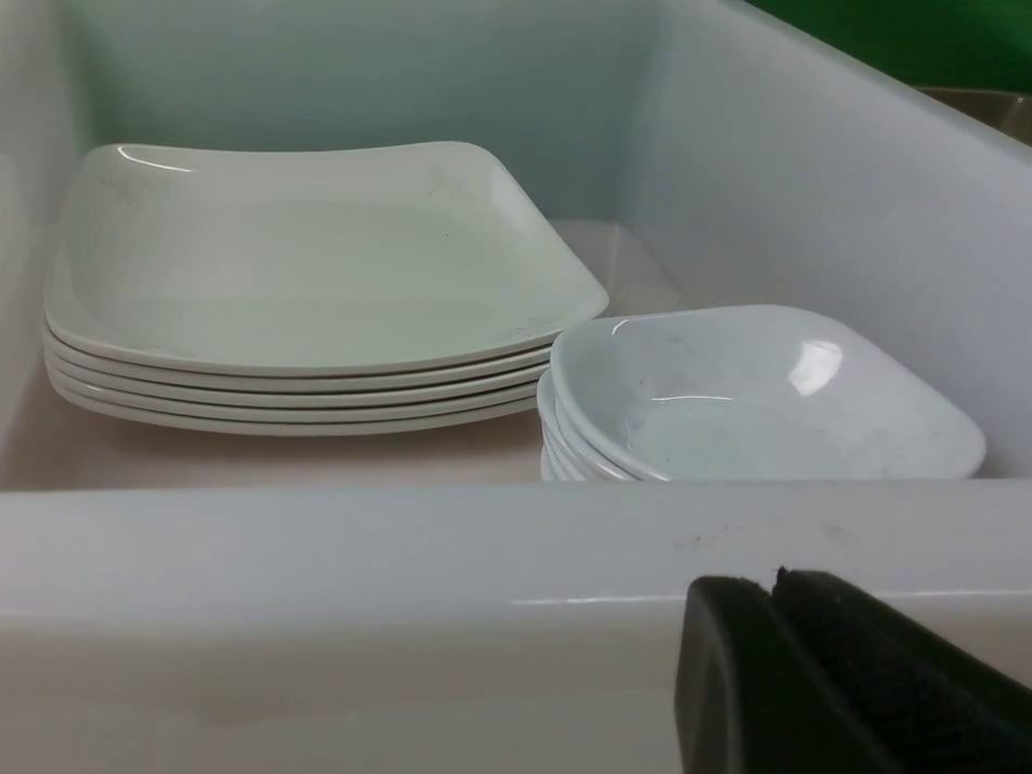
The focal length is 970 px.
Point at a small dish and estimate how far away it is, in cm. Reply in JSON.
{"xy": [739, 393], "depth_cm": 34.2}
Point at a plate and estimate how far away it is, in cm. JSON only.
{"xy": [338, 261], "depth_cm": 46.3}
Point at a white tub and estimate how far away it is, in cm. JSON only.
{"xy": [242, 627], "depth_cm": 10.7}
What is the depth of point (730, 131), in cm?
46.7
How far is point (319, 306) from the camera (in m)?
0.430
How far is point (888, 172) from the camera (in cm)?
35.2
